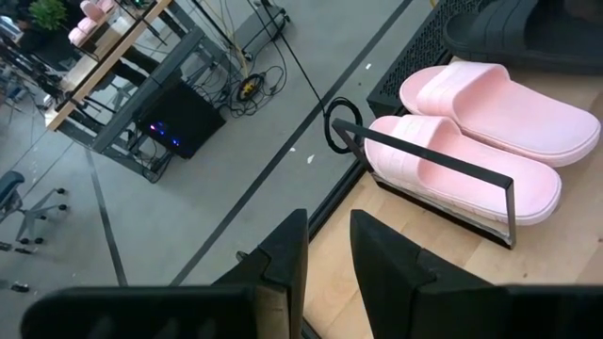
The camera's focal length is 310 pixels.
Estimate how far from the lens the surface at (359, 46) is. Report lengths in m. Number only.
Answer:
2.06
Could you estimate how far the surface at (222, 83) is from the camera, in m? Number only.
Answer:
2.65
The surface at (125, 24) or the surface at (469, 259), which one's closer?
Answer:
surface at (469, 259)
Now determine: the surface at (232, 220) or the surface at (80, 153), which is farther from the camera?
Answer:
surface at (80, 153)
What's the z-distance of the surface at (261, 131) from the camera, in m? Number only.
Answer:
2.15
